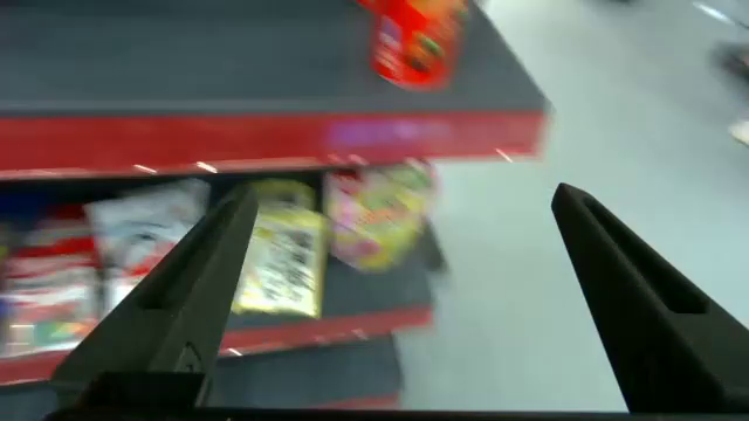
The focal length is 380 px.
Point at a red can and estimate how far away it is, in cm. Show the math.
Position in the image: (417, 34)
Opposite edges: (375, 44), (458, 44)
Size in pixels = 458 - 375 = 83 px
Actual size ≈ 6.7 cm
Depth = focal length · actual size / size in pixels = 380 · 6.7 / 83 = 30.7 cm
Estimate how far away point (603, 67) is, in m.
2.214
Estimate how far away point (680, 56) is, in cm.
235.4
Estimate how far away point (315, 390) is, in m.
0.943
